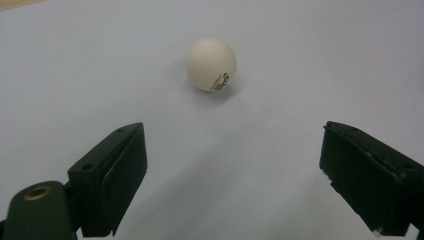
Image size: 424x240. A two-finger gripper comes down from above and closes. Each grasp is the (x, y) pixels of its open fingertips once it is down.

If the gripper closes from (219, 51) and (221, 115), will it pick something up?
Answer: Yes

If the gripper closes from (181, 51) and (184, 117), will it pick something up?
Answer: No

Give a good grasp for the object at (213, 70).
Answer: [[178, 51], [244, 113]]

